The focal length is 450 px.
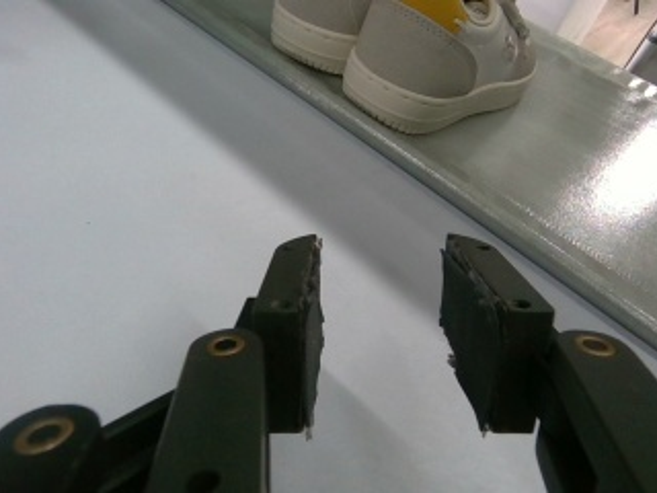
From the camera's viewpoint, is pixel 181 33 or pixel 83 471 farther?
pixel 181 33

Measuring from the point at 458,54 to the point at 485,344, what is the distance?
0.528ft

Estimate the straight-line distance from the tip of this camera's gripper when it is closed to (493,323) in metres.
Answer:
0.04

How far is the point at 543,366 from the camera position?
7.1 cm

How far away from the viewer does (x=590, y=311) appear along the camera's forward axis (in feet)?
0.58

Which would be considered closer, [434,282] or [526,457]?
[526,457]

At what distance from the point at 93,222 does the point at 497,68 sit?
201 millimetres

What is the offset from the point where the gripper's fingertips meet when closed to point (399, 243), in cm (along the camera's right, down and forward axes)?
(1.6, -0.8, 6.8)

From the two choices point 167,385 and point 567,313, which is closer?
point 167,385

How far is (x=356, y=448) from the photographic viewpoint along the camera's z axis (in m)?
0.12

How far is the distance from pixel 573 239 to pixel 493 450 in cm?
11.5

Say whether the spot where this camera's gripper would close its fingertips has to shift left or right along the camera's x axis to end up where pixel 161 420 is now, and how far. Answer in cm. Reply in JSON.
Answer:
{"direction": "left", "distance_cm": 3.7}

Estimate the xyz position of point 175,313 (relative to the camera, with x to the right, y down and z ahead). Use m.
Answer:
(-0.047, 0.021, 0.140)

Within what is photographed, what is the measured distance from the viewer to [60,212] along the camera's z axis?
0.16 metres

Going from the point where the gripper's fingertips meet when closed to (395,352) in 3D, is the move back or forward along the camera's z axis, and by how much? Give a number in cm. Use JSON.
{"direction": "forward", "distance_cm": 3.5}

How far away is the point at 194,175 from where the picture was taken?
181mm

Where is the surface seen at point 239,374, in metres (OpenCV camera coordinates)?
(-0.012, 0.018, 0.063)

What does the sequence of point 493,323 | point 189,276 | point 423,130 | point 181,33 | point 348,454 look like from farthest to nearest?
point 181,33 → point 423,130 → point 189,276 → point 348,454 → point 493,323

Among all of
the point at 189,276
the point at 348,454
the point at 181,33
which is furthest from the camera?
the point at 181,33

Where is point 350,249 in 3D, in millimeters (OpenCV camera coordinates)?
(8, 1, 172)

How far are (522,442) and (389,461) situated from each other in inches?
1.74

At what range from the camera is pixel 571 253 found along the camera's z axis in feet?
0.64

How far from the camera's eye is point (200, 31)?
25.7cm

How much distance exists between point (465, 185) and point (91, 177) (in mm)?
156

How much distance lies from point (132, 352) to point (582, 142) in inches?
10.58

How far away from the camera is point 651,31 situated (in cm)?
140.2

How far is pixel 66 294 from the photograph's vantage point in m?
0.14
